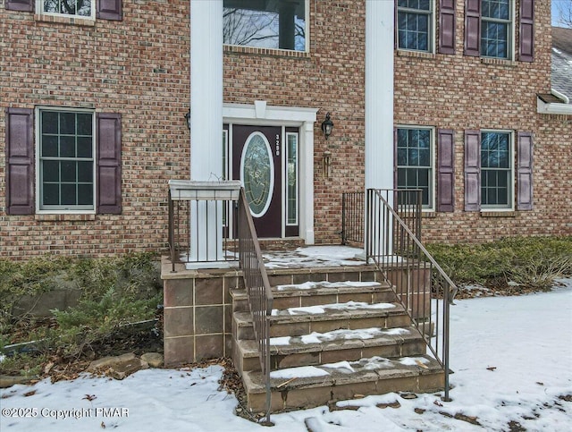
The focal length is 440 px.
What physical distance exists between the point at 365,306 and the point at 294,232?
347 cm

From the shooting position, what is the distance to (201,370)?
13.4ft

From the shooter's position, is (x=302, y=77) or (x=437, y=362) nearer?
(x=437, y=362)

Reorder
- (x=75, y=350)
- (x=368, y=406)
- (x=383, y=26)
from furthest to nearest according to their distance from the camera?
(x=383, y=26) > (x=75, y=350) > (x=368, y=406)

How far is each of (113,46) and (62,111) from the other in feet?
4.21

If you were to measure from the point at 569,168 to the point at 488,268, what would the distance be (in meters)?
3.69

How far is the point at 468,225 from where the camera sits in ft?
28.2

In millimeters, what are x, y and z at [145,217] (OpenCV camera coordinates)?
(-2221, 28, 7000)

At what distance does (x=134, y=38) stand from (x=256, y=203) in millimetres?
3230

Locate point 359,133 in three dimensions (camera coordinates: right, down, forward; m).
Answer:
(1.31, -1.46, 7.89)

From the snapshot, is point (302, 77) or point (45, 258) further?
point (302, 77)

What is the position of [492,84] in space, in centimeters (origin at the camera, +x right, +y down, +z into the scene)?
(403, -257, 869)

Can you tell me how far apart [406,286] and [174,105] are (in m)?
4.64

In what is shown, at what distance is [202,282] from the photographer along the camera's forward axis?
14.1ft

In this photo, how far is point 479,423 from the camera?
3.16m

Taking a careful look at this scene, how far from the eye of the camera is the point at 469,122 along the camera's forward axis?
8586mm

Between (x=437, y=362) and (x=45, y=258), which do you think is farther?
(x=45, y=258)

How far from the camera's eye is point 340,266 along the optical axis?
4777mm

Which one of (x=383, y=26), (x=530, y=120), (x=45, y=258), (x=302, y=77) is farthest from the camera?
(x=530, y=120)

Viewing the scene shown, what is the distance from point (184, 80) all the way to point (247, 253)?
406 centimetres

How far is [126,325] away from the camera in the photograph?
16.1ft

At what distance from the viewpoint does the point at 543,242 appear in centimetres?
807

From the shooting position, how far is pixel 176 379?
12.8 ft
